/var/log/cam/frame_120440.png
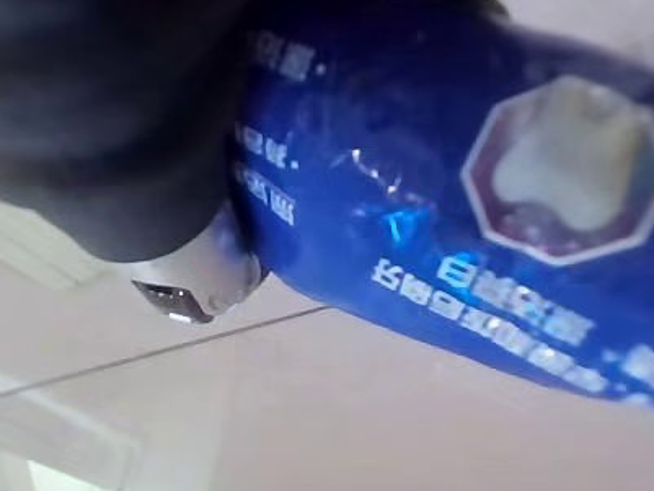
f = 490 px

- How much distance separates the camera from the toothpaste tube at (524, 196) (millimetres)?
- It's 77 mm away.
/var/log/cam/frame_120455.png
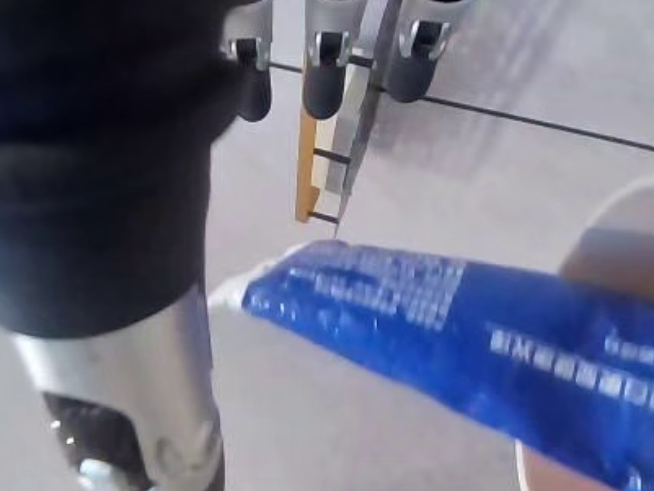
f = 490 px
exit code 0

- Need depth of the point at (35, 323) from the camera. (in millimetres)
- The camera is 57 mm from the point at (35, 323).
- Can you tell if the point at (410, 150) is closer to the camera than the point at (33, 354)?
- no
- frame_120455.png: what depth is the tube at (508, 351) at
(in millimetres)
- Estimated at 78 mm.
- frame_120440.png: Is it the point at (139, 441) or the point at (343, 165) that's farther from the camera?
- That would be the point at (139, 441).
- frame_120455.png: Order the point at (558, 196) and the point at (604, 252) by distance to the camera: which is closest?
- Closer: the point at (604, 252)
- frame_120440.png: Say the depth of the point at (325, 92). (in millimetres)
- Looks like 82 mm.
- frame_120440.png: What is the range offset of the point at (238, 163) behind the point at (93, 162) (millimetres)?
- That's about 27 mm.
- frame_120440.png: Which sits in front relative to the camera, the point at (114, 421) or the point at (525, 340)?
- The point at (525, 340) is closer.
